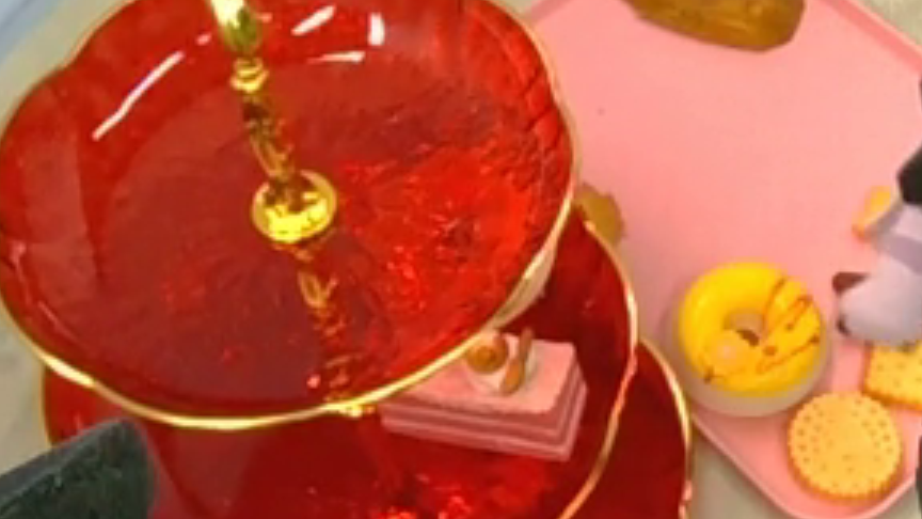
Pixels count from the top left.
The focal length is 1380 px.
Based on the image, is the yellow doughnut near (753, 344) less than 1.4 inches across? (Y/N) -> N.
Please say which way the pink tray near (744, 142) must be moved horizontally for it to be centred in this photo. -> Left.
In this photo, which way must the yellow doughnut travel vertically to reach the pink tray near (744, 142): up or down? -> Up.
